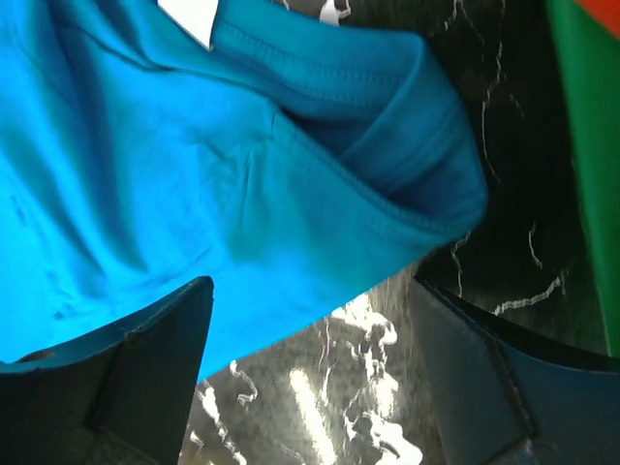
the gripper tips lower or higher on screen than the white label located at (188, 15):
Lower
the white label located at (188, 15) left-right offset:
Left 45 mm
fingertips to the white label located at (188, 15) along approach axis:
72 mm
